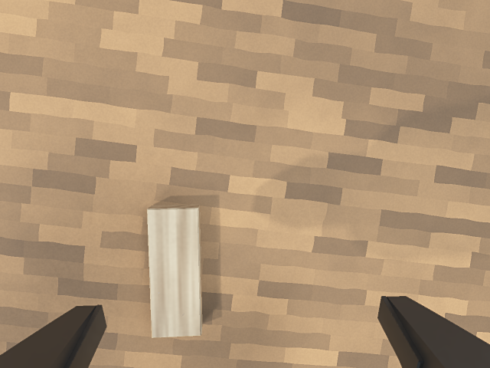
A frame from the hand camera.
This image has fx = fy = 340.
To grasp the point at (105, 123), the jaws have to slide left.
Right now, the block is 60 mm from the gripper tips.
Aiming the end effector at the point at (105, 123) requires, in the camera image, a move up.
The remaining forward travel before the fingers are even with the point at (105, 123) is 77 mm.
The planar move that aligns the end effector with the point at (230, 58) is 4 mm to the left and 64 mm up.
